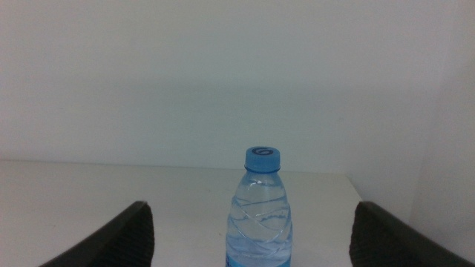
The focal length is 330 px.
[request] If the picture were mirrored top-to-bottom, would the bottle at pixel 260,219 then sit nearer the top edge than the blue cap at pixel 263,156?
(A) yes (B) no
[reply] (A)
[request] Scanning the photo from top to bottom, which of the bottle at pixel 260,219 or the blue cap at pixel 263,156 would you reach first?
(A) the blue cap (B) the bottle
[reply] (A)
